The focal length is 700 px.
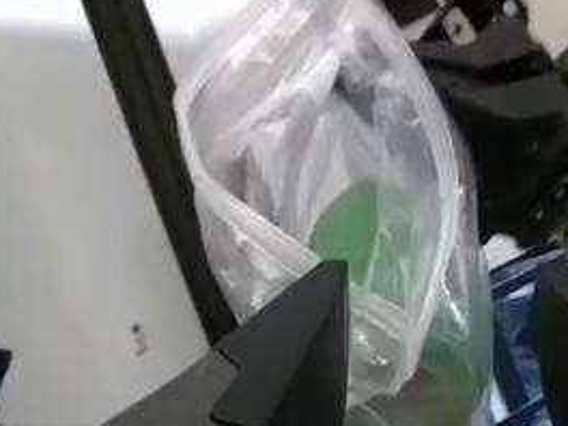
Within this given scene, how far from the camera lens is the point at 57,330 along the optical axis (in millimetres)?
2577

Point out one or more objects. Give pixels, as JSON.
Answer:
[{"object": "bag", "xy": [325, 168]}, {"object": "bandage", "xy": [373, 244]}]

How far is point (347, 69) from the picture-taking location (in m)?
0.151

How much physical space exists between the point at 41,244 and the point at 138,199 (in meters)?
0.446

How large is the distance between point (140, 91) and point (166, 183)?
0.070 metres

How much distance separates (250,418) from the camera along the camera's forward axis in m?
0.063

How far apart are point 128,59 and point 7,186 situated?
2.294 metres

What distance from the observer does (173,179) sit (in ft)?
1.620

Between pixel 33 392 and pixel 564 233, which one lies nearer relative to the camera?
pixel 564 233

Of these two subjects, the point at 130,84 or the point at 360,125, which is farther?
the point at 130,84

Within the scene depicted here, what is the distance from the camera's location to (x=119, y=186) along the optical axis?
285.6cm

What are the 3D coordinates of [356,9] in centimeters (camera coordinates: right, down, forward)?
(1.6, -4.5, 15.2)

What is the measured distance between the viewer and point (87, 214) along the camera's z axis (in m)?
2.706

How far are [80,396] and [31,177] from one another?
2.563 ft

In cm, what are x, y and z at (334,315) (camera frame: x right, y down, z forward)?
(0.7, 1.3, 8.9)

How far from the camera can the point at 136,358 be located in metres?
2.648

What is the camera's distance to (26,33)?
2782 millimetres

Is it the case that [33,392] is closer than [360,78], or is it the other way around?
[360,78]
